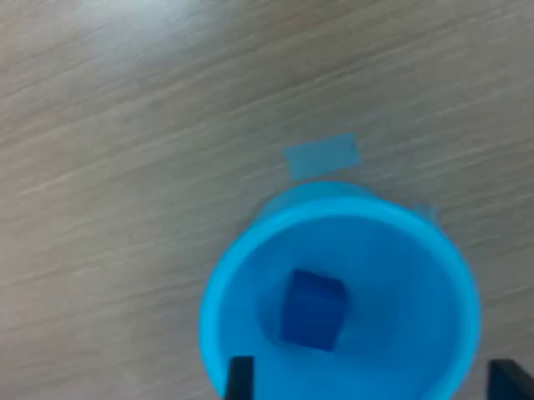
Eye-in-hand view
required jaw opening for the blue cube ... 2.8 centimeters
estimated depth of the blue cup ... 22.1 centimeters
